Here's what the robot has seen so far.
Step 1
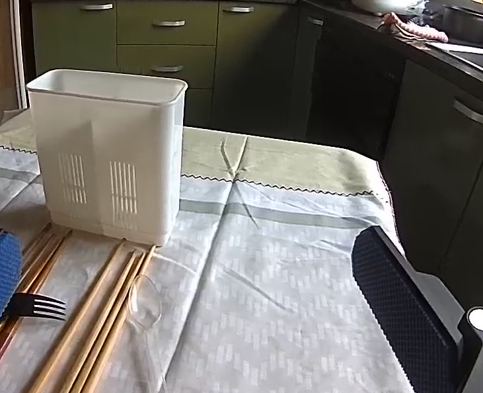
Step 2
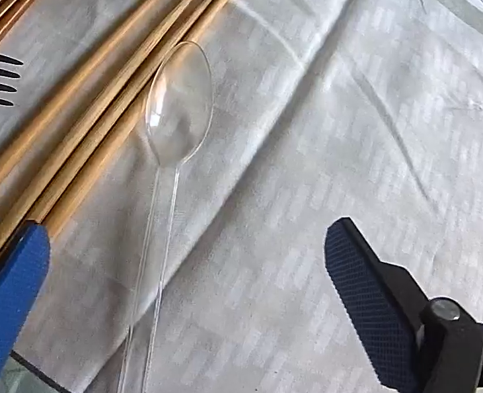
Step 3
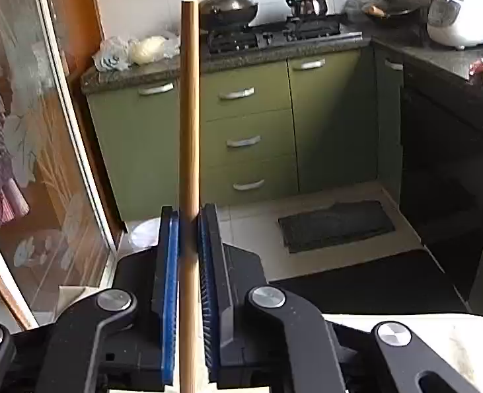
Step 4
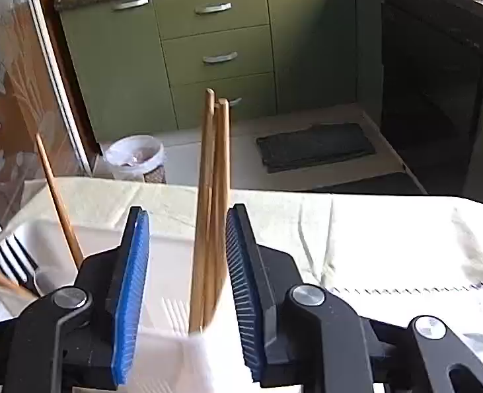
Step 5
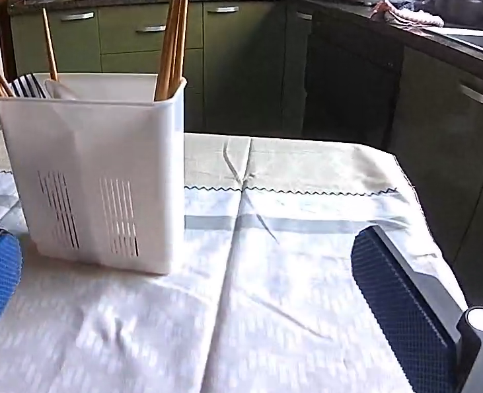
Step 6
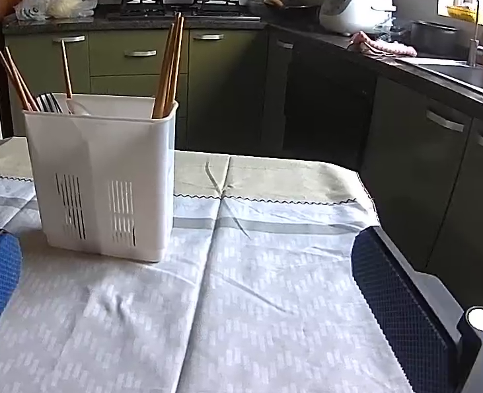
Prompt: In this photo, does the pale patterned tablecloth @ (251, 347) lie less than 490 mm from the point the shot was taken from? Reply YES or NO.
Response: YES

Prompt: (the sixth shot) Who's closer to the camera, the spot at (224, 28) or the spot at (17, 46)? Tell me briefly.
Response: That would be the spot at (17, 46).

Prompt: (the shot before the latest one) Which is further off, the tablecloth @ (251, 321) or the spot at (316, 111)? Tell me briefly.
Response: The spot at (316, 111) is more distant.

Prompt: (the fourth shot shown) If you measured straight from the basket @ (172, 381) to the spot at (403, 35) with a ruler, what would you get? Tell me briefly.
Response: It's about 1347 mm.

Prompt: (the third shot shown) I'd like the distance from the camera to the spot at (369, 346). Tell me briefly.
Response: About 83 mm from the camera.

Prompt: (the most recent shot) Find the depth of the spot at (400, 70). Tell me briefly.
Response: 1040 mm, roughly.

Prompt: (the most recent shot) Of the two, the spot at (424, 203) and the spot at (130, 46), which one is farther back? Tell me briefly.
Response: The spot at (130, 46) is farther.

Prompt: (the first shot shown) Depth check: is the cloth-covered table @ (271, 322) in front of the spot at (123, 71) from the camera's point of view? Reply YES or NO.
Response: YES

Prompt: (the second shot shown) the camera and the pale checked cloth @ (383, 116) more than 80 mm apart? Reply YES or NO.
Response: YES

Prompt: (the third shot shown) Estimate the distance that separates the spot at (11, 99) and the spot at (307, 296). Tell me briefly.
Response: Somewhere around 1222 mm.

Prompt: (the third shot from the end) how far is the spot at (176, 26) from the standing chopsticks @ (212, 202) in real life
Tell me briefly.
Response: Roughly 1537 mm in a straight line.

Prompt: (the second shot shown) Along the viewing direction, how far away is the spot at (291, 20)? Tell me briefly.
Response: Close to 189 mm.

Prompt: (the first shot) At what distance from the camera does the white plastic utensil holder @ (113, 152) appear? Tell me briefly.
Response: Somewhere near 343 mm.

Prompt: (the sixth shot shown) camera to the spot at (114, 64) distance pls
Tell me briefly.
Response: About 1729 mm.

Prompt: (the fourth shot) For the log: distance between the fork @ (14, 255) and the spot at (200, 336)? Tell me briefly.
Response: Roughly 136 mm in a straight line.

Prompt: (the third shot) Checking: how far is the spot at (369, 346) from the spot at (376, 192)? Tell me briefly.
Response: Just about 1981 mm.

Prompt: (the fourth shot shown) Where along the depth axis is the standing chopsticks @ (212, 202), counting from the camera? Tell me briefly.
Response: I'd estimate 195 mm.

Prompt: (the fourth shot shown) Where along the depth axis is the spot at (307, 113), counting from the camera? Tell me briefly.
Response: Around 1921 mm.

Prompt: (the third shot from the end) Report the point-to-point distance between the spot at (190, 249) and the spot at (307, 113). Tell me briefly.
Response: Close to 1783 mm.

